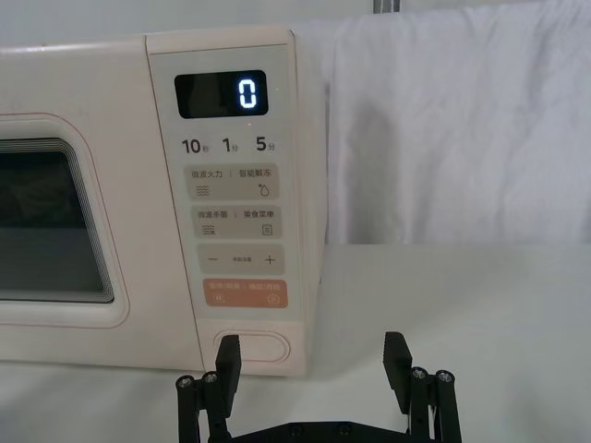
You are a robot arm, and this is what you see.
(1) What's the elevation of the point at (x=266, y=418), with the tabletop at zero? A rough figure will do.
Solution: 0 mm
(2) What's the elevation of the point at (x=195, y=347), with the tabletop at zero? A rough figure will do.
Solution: 39 mm
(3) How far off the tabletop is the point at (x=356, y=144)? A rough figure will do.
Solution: 125 mm
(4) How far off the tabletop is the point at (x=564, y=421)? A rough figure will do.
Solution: 0 mm
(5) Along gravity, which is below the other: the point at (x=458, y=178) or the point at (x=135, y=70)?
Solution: The point at (x=458, y=178)
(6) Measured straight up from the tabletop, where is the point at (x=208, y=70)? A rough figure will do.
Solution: 233 mm
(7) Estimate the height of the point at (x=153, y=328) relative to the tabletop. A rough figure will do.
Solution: 54 mm
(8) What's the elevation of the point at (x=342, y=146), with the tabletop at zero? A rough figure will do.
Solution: 122 mm
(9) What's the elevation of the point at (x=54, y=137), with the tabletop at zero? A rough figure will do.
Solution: 199 mm
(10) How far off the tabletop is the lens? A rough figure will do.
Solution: 231 mm
